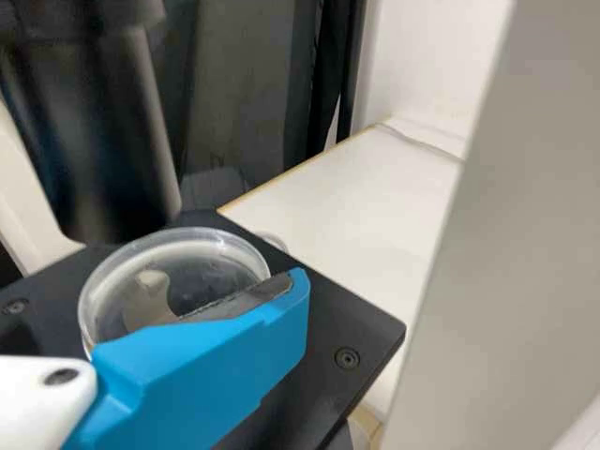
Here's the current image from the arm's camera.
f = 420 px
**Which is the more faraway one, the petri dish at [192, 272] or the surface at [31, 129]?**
petri dish at [192, 272]

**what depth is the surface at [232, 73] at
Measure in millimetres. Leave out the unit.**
811

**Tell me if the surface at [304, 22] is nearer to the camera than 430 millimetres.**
Nope.

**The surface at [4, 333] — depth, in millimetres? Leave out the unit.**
215

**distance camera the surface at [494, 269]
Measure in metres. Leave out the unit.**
0.050

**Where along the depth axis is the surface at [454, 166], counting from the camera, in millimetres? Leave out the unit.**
772

